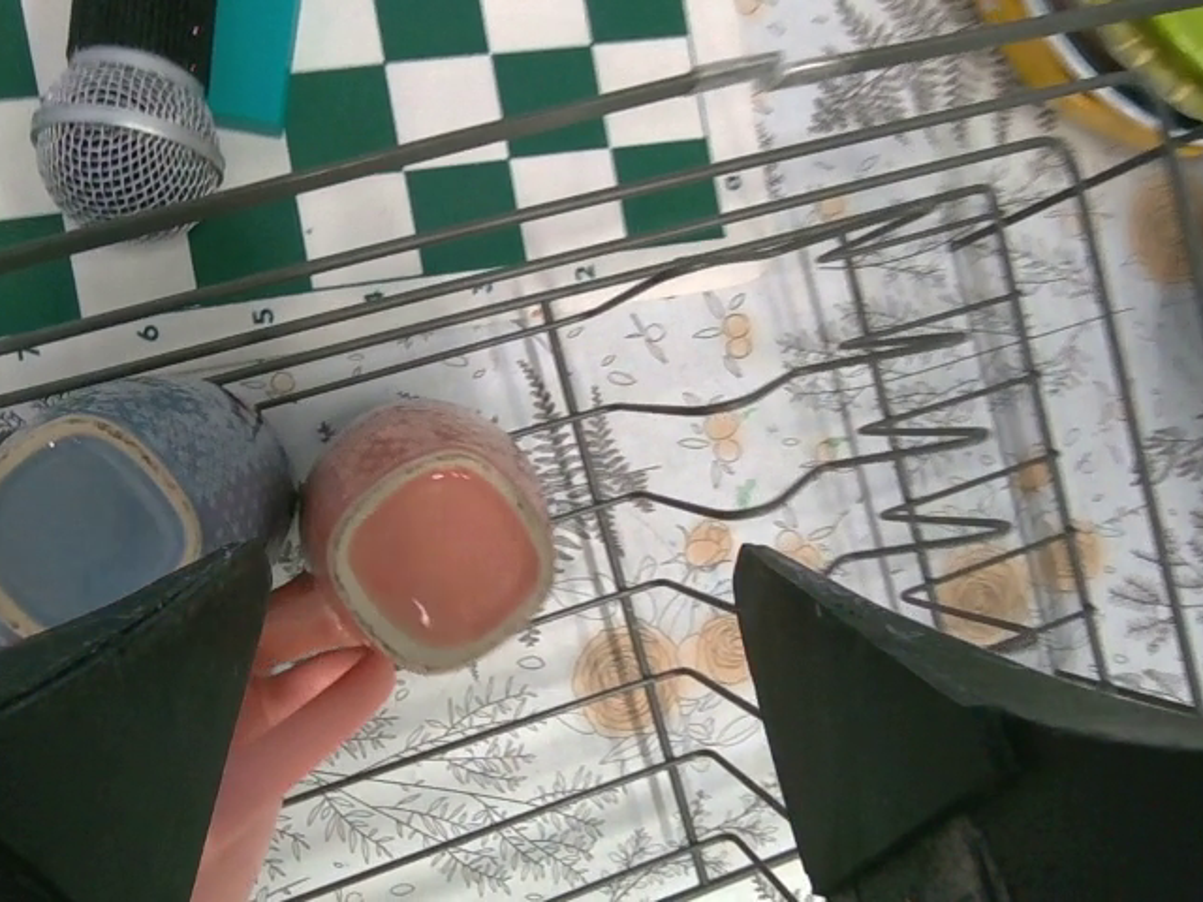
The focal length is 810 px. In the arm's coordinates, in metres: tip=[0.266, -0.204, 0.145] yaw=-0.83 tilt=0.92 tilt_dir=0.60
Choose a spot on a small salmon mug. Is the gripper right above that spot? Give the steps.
Small salmon mug: pixel (427, 525)
Spot straight below the gripper: (479, 553)
Error right in the image ≈ -0.011 m
Error up in the image ≈ 0.006 m
Image right, in the arm's axes = (cos(yaw), sin(yaw)) = (cos(-0.83), sin(-0.83)) = (0.675, -0.738)
Image up, in the arm's axes = (-sin(yaw), cos(yaw)) = (0.738, 0.675)
Move = error right × image right + error up × image up = -0.011 × (0.675, -0.738) + 0.006 × (0.738, 0.675) = (-0.003, 0.012) m
New position = tip + move = (0.266, -0.204) + (-0.003, 0.012) = (0.263, -0.192) m
Distance to move = √((-0.003)² + 0.012²) = 0.012 m
Lined up (within 0.02 m)? 0.012 < 0.02, so yes
